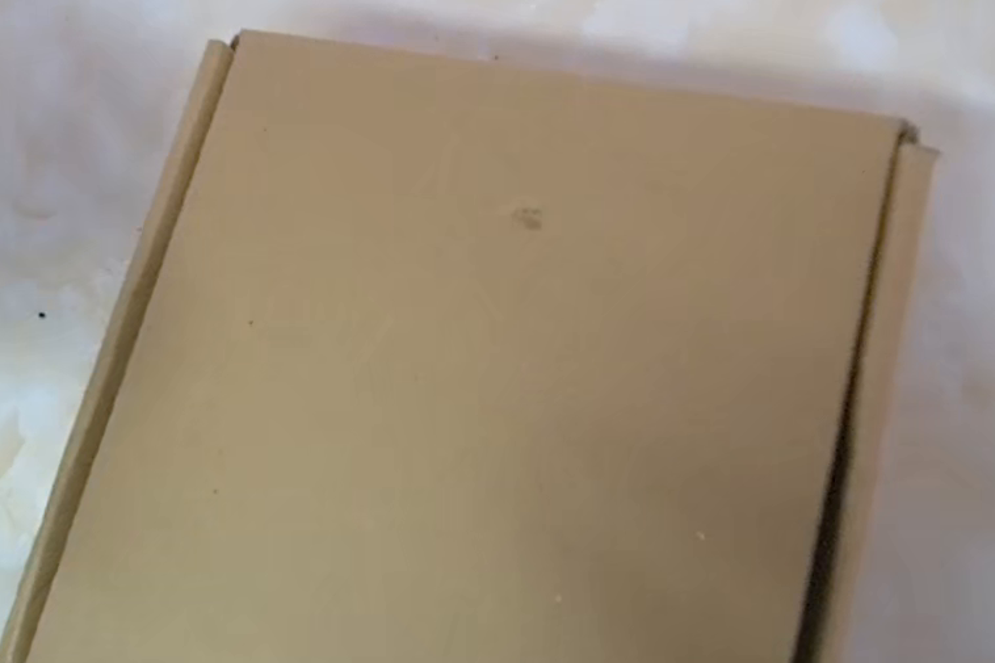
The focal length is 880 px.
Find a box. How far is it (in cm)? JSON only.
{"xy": [466, 473], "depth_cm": 16.6}
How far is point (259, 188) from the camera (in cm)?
19.6
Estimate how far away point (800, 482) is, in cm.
14.7
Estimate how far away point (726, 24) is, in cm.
22.3
